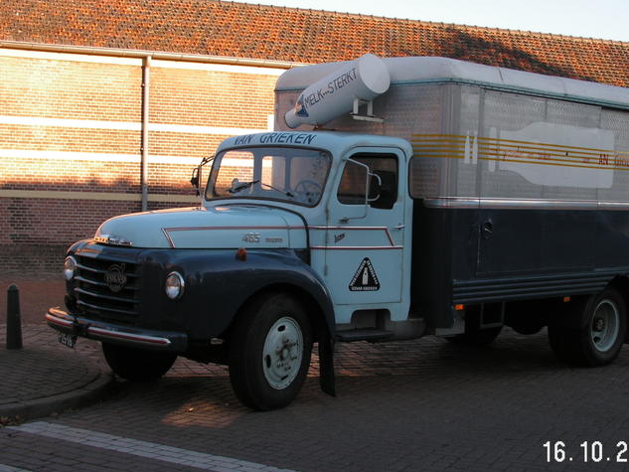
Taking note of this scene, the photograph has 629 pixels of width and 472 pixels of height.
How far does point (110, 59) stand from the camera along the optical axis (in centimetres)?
2097

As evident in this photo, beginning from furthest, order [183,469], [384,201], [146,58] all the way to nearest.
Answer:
1. [146,58]
2. [384,201]
3. [183,469]

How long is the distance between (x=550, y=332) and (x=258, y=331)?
4.33m

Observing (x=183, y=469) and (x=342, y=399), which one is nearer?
(x=183, y=469)

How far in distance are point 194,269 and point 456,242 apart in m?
2.79

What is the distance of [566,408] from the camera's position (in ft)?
26.4

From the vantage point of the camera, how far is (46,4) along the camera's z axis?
22.1m

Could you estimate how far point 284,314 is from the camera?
7.59 metres

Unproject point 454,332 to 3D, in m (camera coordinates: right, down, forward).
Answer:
(1.37, 0.94, 8.85)

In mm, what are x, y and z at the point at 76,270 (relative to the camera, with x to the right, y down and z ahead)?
(-2089, 304, 7980)

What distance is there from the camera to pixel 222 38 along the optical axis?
74.2 ft

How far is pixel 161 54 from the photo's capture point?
2105 centimetres

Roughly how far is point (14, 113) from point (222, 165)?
42.2 ft

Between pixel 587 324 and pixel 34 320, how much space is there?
24.2 feet

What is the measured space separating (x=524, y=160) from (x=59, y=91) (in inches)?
555

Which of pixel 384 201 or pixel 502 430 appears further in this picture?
pixel 384 201

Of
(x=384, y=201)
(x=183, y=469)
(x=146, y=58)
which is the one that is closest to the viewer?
(x=183, y=469)

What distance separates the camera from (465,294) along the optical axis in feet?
28.8

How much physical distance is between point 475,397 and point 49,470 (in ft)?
13.8

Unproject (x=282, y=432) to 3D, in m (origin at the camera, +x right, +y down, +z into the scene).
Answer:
(-0.24, 1.49, 6.92)

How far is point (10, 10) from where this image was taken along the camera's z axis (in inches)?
840

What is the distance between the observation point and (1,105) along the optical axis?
20193 mm

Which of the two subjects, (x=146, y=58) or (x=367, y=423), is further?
(x=146, y=58)
